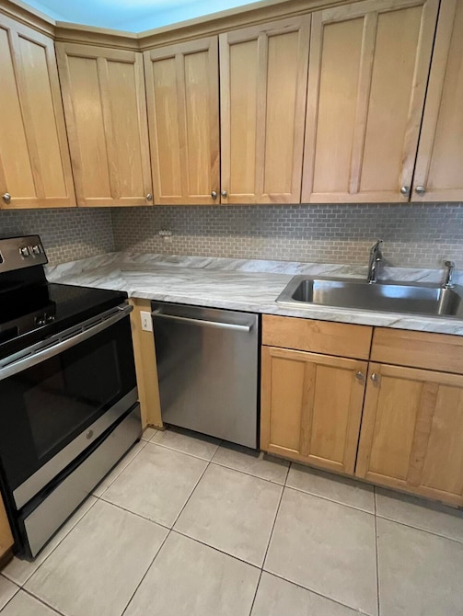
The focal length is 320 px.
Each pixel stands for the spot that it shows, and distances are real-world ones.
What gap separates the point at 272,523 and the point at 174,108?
2.10 meters

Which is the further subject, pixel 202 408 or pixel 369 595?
pixel 202 408

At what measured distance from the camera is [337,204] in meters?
1.79

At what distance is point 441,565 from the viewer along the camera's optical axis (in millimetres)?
1331

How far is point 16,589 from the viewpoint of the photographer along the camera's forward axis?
3.94 feet

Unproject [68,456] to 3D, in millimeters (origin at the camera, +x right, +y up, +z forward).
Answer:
(-711, -641, 1380)

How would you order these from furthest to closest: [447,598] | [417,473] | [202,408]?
[202,408], [417,473], [447,598]

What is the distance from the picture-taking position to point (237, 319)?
1.54m

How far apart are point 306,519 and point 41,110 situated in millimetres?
2256

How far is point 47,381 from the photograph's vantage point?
1.24 meters

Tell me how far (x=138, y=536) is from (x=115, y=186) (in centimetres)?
174

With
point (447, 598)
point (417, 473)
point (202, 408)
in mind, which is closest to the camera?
point (447, 598)

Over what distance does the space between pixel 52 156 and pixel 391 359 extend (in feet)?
6.00

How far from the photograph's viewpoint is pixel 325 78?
144cm

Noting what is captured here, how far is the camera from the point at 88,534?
1.40m

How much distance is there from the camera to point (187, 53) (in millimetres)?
1588

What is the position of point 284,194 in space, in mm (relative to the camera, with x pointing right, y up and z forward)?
(264, 579, 1635)

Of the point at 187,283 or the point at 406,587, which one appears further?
the point at 187,283

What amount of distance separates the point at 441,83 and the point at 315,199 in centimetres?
63

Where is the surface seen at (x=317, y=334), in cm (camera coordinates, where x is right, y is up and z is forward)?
(37, -11, 145)

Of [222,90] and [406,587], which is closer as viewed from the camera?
[406,587]

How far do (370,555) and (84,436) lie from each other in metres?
1.31

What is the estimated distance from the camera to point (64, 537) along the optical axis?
54.7 inches
